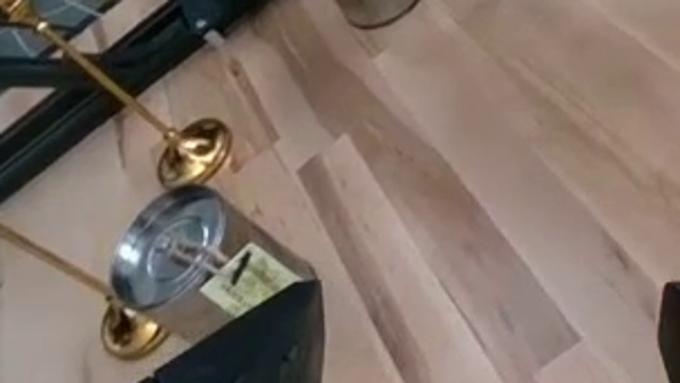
Input: What distance is the spot at pixel 48,363 from the camera at?
Output: 552 millimetres.
Input: What distance is the spot at pixel 251,162 from the camera at?
Output: 552 millimetres.
Input: What distance is the spot at pixel 461,68 from the camera at?
Output: 487 millimetres.
Input: What distance is the spot at pixel 233,236 from the camera at?
Output: 382 millimetres.
Input: What distance is the spot at pixel 643,254 from the camera at?
Output: 345 millimetres.
Input: What distance is the spot at pixel 10,236 from the camera at?
Output: 447 millimetres.
Input: Work out how far the spot at pixel 260,63 is from the spot at pixel 10,236.
Output: 251 millimetres.
Input: Determine whether the spot at pixel 260,63 is positioned at a distance of less than 900 millimetres from the camera. Answer yes or no.
Output: Yes.
